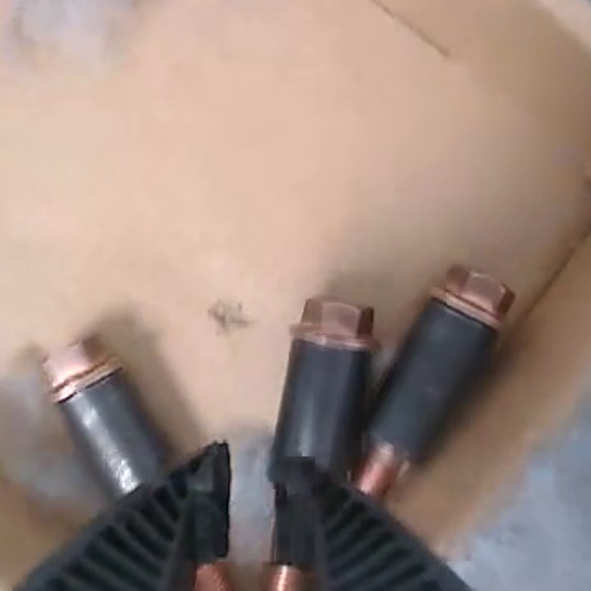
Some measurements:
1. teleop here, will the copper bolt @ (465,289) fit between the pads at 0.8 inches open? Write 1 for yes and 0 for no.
1
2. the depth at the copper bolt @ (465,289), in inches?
7
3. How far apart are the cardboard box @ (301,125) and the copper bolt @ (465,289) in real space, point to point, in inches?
2
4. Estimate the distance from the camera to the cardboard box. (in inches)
7
